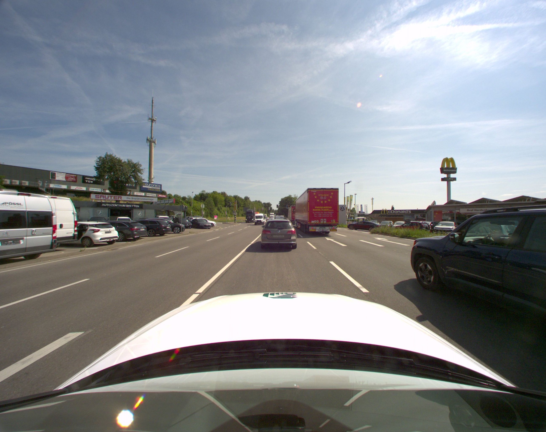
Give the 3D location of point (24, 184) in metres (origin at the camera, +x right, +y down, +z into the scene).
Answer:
(-62.35, -7.35, 50.45)

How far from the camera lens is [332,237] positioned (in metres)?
15.4

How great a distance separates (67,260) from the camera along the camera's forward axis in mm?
8074

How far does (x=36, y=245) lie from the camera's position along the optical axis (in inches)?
317

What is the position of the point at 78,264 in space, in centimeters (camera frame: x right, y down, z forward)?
(-698, 173, 718)

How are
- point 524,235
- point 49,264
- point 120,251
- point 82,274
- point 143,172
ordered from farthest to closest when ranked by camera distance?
1. point 143,172
2. point 120,251
3. point 49,264
4. point 82,274
5. point 524,235

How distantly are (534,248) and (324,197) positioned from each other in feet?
47.4

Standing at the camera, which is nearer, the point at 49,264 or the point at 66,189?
the point at 49,264

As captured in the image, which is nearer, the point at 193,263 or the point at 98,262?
the point at 193,263

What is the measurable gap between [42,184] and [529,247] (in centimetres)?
8206

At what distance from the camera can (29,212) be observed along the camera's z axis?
7.91 m

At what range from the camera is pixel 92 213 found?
2610cm

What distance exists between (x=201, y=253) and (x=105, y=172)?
53.0 meters

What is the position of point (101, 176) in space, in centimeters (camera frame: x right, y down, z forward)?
(-3965, -854, 4619)

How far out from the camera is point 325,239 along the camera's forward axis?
1409cm

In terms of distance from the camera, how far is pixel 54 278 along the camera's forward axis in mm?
5563

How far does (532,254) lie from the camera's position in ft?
8.20

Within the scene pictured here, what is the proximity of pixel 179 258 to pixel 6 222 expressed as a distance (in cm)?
601

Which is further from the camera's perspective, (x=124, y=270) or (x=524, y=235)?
(x=124, y=270)

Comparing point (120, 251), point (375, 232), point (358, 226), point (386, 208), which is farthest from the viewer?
point (386, 208)

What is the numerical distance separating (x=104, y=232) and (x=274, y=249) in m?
10.6

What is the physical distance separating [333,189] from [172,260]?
13105 mm

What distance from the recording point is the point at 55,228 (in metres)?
8.73
